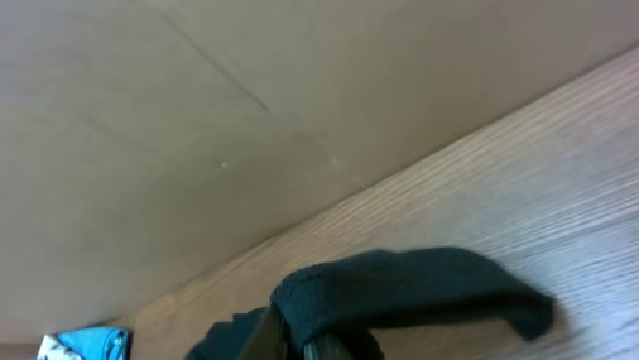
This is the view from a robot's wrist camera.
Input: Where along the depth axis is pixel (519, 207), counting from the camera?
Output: 48.5 centimetres
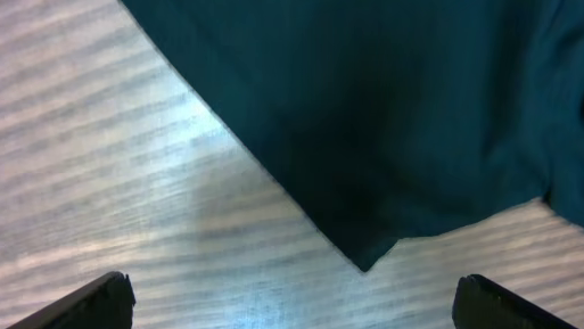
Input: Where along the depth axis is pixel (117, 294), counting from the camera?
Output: 8.9 centimetres
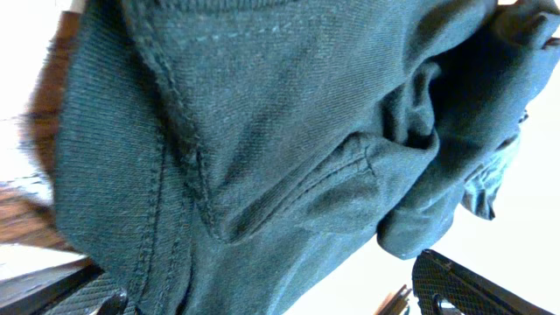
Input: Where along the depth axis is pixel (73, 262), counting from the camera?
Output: 8.0 centimetres
